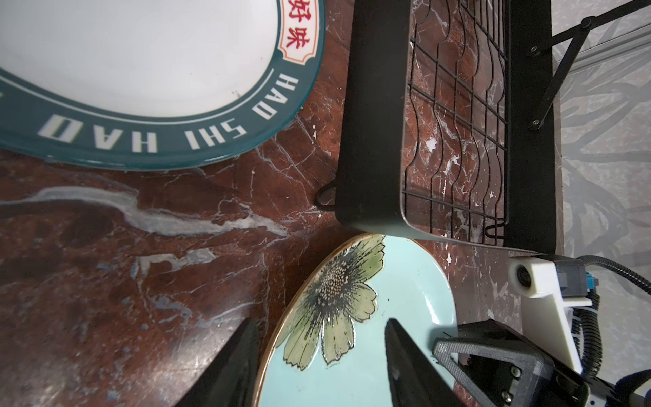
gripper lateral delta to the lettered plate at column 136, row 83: 88 mm to the left.
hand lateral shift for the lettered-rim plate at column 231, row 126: 49 mm to the left.
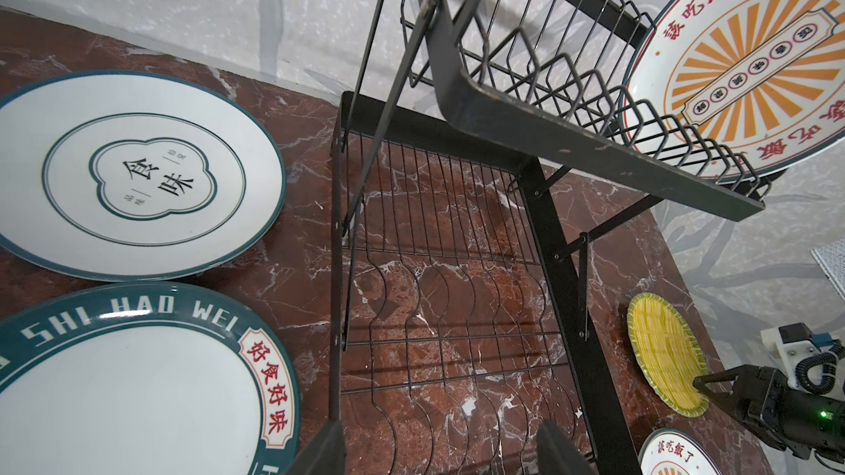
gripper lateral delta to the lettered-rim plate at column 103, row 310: 236 mm to the left.
